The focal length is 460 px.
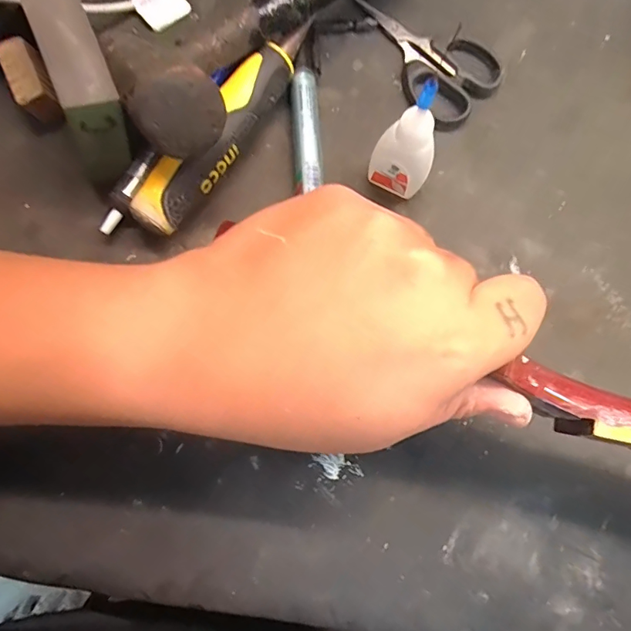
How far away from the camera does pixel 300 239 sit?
0.161 m

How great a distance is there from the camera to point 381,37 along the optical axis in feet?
0.996

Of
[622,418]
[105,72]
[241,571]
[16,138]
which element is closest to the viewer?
[622,418]

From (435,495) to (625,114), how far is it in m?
0.276

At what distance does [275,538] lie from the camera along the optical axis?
244 mm

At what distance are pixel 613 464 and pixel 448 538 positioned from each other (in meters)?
0.105

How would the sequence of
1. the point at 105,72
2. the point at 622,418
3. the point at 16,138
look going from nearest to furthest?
the point at 622,418
the point at 105,72
the point at 16,138

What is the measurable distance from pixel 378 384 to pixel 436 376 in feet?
0.065

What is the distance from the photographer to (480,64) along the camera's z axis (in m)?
0.299

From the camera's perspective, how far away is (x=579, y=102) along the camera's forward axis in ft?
0.990

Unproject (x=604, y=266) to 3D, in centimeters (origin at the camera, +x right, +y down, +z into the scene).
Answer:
(17.9, -3.0, 28.3)

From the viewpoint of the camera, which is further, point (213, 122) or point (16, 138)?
point (16, 138)

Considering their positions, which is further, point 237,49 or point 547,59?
point 547,59

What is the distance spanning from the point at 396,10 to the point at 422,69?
0.050 m

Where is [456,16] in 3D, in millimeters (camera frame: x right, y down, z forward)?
(95, -202, 309)

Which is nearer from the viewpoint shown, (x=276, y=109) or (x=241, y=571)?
(x=241, y=571)

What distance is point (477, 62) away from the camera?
0.299 metres

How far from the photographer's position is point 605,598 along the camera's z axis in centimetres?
24.7

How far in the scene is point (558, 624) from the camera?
0.245 meters

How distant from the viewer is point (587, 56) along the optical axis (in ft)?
1.008

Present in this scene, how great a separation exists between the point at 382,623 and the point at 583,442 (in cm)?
15.1

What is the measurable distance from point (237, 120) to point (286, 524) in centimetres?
22.3

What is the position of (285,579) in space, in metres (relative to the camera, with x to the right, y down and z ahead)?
(-0.016, 0.139, 0.240)
